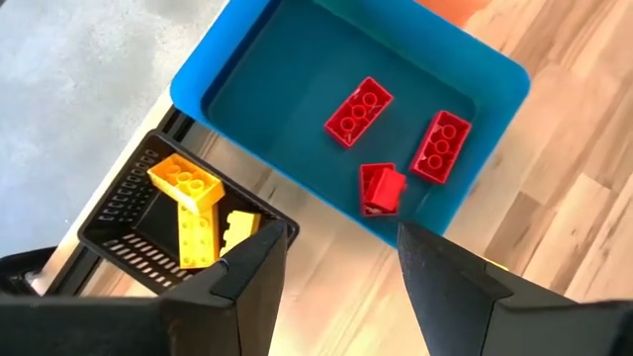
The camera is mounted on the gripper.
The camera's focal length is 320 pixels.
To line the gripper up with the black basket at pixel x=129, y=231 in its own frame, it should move 0.195 meters left and 0.096 meters down.
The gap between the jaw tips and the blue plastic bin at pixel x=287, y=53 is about 0.274 meters.
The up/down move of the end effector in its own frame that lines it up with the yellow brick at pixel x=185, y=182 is 0.043 meters down.
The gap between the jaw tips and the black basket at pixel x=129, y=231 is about 0.280 meters.
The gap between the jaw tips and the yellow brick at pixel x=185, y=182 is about 0.220 meters.
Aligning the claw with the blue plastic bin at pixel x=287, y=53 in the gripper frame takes 0.044 meters left and 0.066 meters up.
